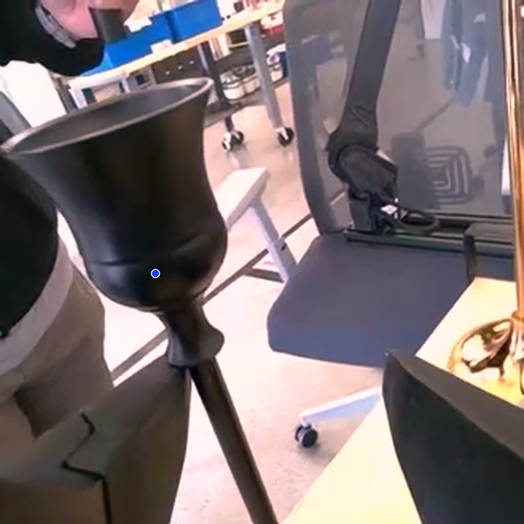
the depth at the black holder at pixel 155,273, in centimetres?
The distance from the camera to the black holder at pixel 155,273 is 8.6 cm.
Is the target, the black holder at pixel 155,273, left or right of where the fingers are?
The black holder at pixel 155,273 lies to the gripper's left.
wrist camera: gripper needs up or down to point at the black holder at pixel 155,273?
From the wrist cam's viewpoint, getting the tool on the black holder at pixel 155,273 means going up.
